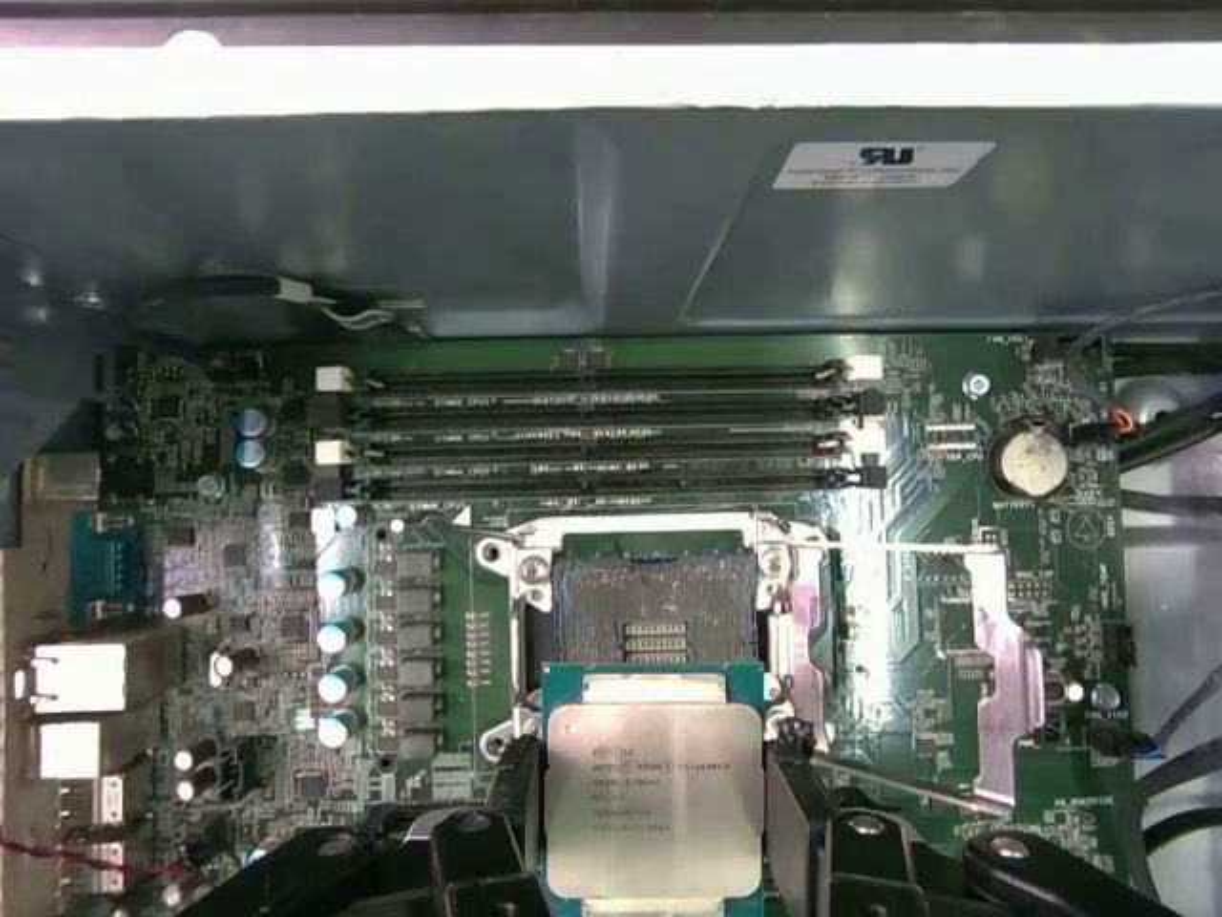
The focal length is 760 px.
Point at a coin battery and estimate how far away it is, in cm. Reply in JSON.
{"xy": [1030, 461], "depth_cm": 22.3}
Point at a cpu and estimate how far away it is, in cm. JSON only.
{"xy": [653, 780], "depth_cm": 14.9}
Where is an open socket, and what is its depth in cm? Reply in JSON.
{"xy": [638, 583], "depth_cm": 22.1}
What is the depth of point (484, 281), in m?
0.18
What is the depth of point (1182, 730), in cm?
24.0
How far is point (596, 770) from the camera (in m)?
0.15
